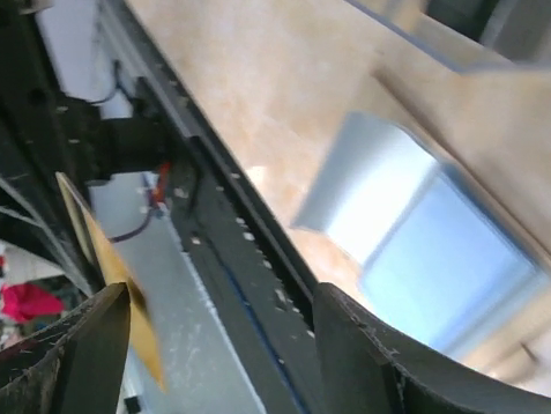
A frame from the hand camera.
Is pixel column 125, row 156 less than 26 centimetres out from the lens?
no
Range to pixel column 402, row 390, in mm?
about 77 millimetres
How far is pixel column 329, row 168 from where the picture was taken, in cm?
about 29.6 centimetres
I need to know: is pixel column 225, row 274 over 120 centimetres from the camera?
no
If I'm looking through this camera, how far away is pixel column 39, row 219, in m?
about 0.186 metres
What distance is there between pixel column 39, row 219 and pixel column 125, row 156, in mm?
about 369 millimetres
